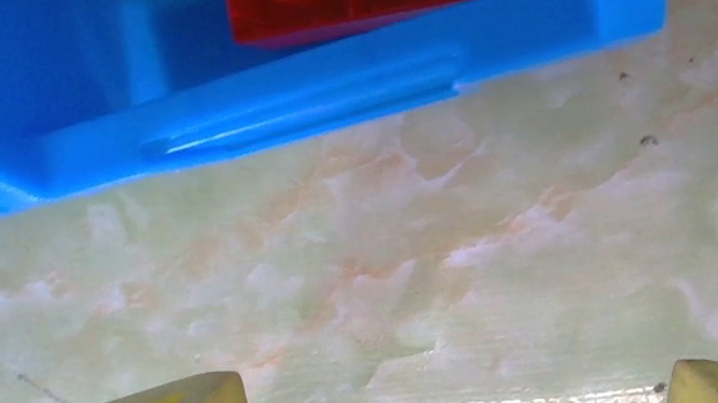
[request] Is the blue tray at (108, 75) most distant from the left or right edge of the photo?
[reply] right
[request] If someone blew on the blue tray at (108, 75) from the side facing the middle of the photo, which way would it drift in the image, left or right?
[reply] left
